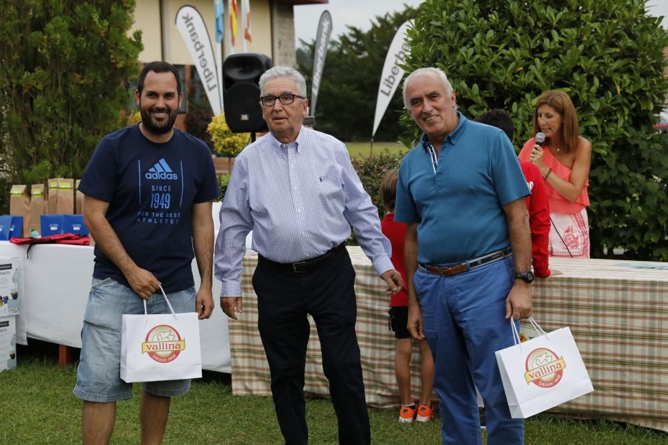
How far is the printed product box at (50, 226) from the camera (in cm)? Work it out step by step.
Edges: (40, 225), (63, 225)
Actual size ~ 17.8 cm
Apparent size = 63 - 40 = 23 px
Focal length ~ 810 px
Depth = focal length * actual size / apparent size = 810 * 17.8 / 23 = 626.9 cm
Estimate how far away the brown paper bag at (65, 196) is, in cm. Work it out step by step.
Edges: (65, 178), (64, 214)
Actual size ~ 29.0 cm
Apparent size = sqrt((65 - 64)**2 + (214 - 178)**2) = 36 px
Depth = focal length * actual size / apparent size = 810 * 29.0 / 36 = 652.5 cm
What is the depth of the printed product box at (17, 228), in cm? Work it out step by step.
Edges: (17, 215), (16, 237)
Actual size ~ 17.5 cm
Apparent size = sqrt((17 - 16)**2 + (237 - 215)**2) = 22 px
Depth = focal length * actual size / apparent size = 810 * 17.5 / 22 = 644.3 cm
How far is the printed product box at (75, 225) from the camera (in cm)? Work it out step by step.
Edges: (62, 228), (87, 228)
Actual size ~ 18.9 cm
Apparent size = 87 - 62 = 25 px
Depth = focal length * actual size / apparent size = 810 * 18.9 / 25 = 612.4 cm
